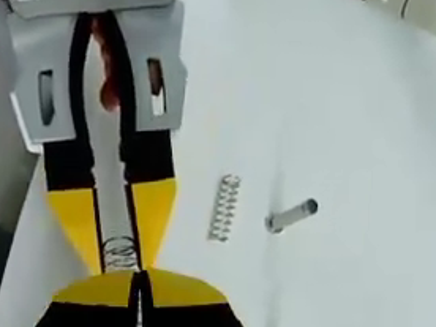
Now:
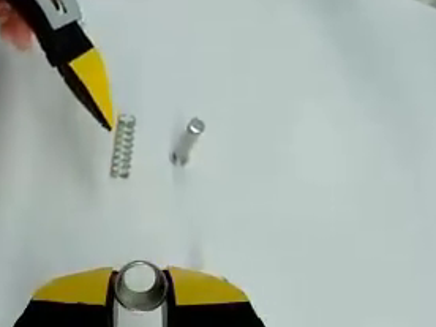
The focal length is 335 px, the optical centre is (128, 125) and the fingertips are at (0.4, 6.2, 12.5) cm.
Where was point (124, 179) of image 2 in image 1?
[222, 242]
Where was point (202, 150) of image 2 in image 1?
[302, 224]
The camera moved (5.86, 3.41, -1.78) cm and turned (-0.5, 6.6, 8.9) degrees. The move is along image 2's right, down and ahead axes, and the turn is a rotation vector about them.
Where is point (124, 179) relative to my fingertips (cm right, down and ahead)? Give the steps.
Match in image 1: (222, 242)
Lens distortion: too large to triangulate
Depth by eye ≈ 26.3 cm
Right of the camera = (x − centre x) × depth / focal length = (124 − 128) × 26.3 / 335 = -0.3 cm
Down from the camera = (y − centre y) × depth / focal length = (179 − 125) × 26.3 / 335 = 4.2 cm
Offset = (right, down, depth) − fingertips = (-0.3, 4.2, 26.3) − (0.4, 6.2, 12.5) = (-0.7, -2.0, 13.8) cm
Between the fingers? no
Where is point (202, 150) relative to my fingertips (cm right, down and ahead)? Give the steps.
Match in image 1: (302, 224)
Lens distortion: too large to triangulate
Depth by eye ≈ 28.0 cm
Right of the camera ≈ 6.4 cm
Down from the camera ≈ 2.2 cm
Offset = (right, down, depth) − fingertips = (6.4, 2.2, 28.0) − (0.4, 6.2, 12.5) = (6.0, -4.0, 15.5) cm
Between the fingers? no
